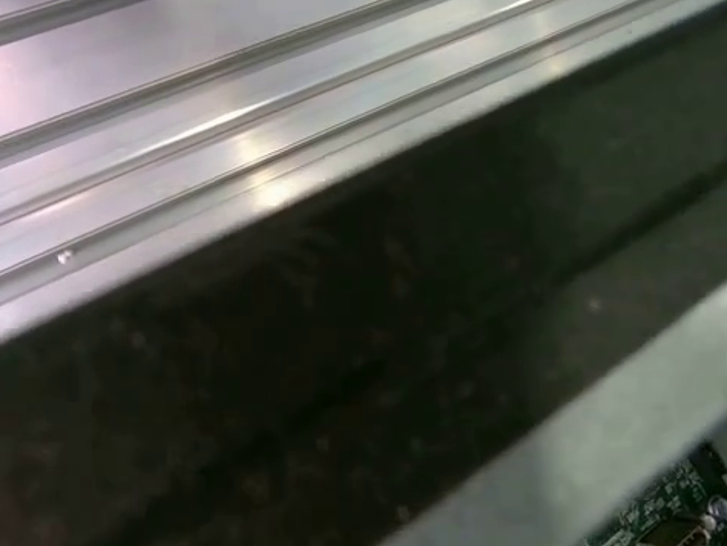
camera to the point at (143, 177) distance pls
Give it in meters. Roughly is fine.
About 0.19 meters.
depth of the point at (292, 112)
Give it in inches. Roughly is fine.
The point at (292, 112) sits about 8 inches away.
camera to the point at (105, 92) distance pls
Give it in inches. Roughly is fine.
8 inches or so.
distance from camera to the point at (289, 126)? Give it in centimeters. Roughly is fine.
Somewhere near 21 centimeters.
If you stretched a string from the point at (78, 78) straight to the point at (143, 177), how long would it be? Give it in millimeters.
41 millimeters
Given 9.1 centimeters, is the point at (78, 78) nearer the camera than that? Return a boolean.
False
